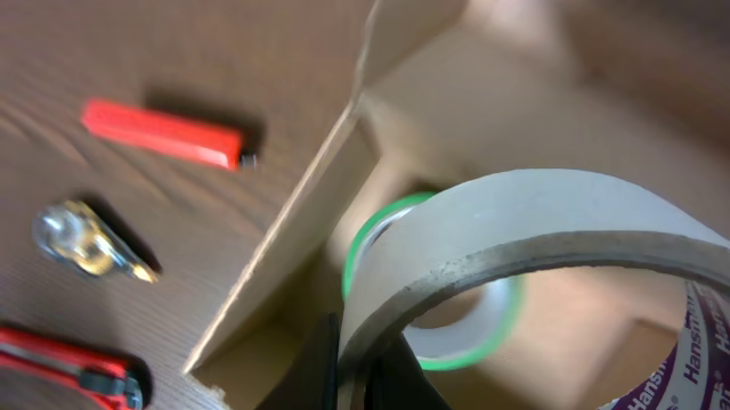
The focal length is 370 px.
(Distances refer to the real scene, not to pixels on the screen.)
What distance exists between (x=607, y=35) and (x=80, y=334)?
421mm

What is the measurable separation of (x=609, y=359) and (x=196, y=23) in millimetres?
360

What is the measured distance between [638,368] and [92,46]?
44.1 cm

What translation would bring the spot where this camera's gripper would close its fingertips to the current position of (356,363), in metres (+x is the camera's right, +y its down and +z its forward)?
(-0.001, -0.004, -0.023)

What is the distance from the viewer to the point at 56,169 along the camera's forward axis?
11.21 inches

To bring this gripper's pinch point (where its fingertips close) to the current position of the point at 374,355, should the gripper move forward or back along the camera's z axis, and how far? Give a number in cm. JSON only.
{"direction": "back", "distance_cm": 2.3}

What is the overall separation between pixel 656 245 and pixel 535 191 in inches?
0.80

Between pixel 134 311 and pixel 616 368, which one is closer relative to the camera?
pixel 616 368

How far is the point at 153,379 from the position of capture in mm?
264

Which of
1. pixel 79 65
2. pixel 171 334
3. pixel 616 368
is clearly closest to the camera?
pixel 616 368

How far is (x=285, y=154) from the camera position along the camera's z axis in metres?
0.258

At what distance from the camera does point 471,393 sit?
23.1 cm

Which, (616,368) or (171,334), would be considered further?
(171,334)

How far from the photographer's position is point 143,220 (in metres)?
0.272

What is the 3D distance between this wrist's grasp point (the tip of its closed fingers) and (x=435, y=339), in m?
0.147

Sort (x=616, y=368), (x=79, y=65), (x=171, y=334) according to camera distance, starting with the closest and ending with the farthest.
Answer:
(x=616, y=368) → (x=171, y=334) → (x=79, y=65)

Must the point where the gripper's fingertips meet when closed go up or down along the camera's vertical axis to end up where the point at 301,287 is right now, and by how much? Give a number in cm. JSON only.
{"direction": "down", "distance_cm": 2.2}

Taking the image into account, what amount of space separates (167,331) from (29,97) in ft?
0.717

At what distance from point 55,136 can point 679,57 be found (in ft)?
1.446

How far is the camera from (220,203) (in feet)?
0.864

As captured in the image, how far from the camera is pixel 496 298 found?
0.226 metres

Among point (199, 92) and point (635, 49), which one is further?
point (199, 92)

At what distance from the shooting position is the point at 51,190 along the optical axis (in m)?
0.284

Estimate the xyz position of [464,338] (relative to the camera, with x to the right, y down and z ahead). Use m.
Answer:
(0.062, 0.082, 0.222)

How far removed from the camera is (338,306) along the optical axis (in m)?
0.246

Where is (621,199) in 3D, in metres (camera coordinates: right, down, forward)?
(0.047, -0.001, 0.066)

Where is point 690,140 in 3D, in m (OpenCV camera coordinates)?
(0.198, -0.038, 0.221)
